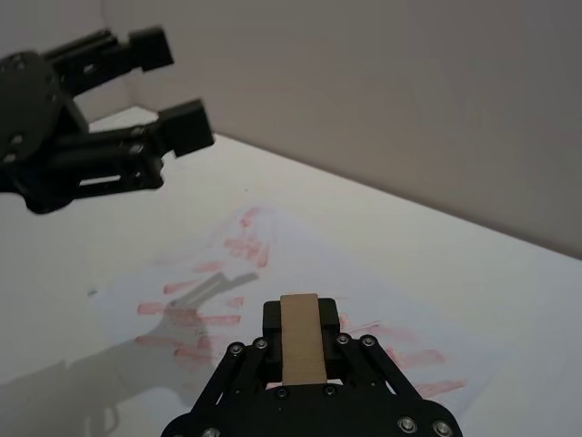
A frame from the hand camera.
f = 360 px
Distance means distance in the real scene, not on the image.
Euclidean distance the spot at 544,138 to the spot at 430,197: 13cm
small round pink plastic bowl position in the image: no small round pink plastic bowl visible
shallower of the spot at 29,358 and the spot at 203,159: the spot at 29,358
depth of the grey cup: not in the image
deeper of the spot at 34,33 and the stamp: the spot at 34,33
